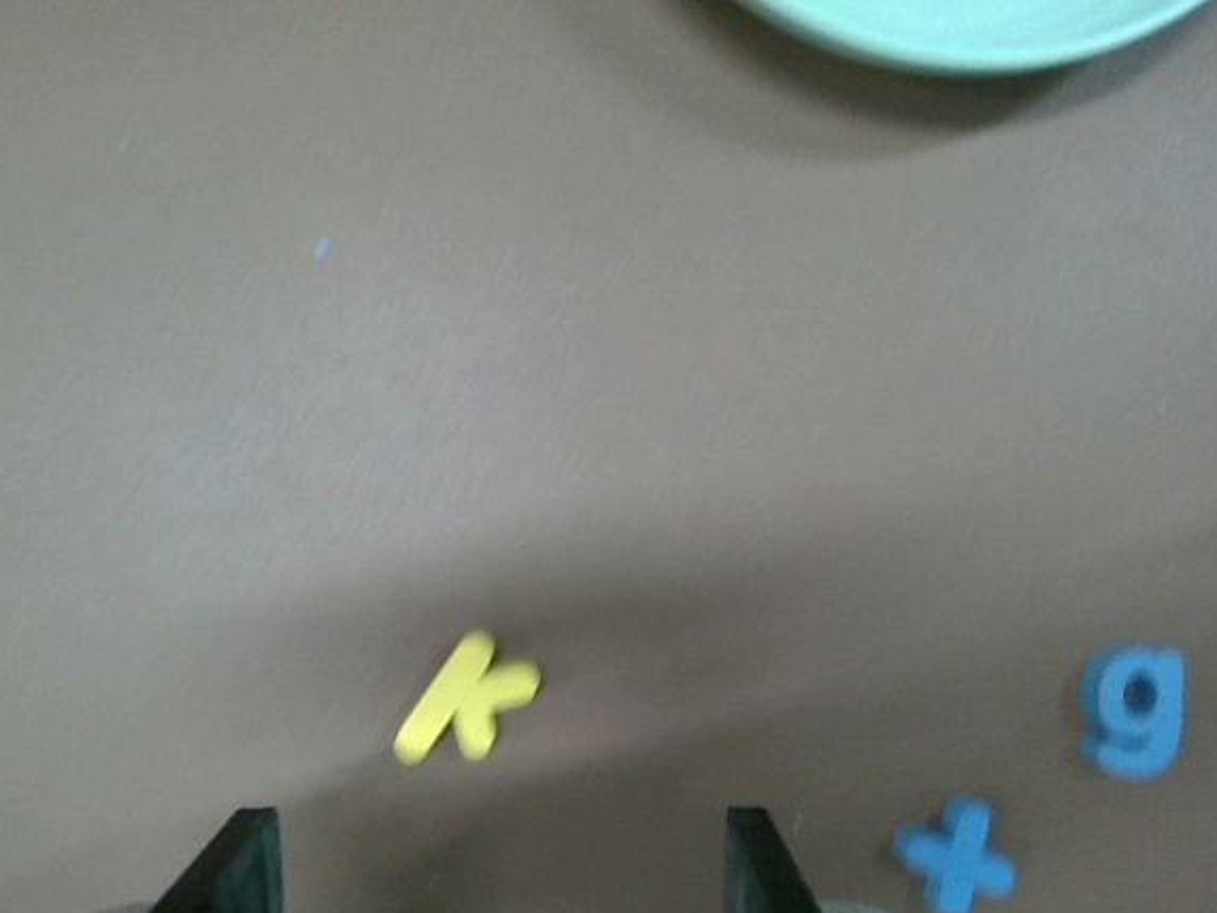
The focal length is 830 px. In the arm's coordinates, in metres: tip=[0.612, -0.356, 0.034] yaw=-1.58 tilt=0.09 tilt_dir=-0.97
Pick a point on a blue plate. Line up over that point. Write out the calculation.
Blue plate: at (943, 37)
Where the gripper would land: (501, 758)
Offset right in the picture ≈ 0.113 m
Offset up in the picture ≈ 0.177 m
Picture right, in the arm's axes = (cos(yaw), sin(yaw)) = (cos(-1.58), sin(-1.58)) = (-0.009, -1.000)
Picture up, in the arm's axes = (-sin(yaw), cos(yaw)) = (1.000, -0.009)
Move = offset right × picture right + offset up × picture up = 0.113 × (-0.009, -1.000) + 0.177 × (1.000, -0.009) = (0.176, -0.115) m
Goal = tip + move = (0.612, -0.356) + (0.176, -0.115) = (0.788, -0.471) m
Length of the move = √(0.176² + (-0.115)²) = 0.210 m
Lined up to begin with (within 0.02 m)? 0.210 ≥ 0.02, so no
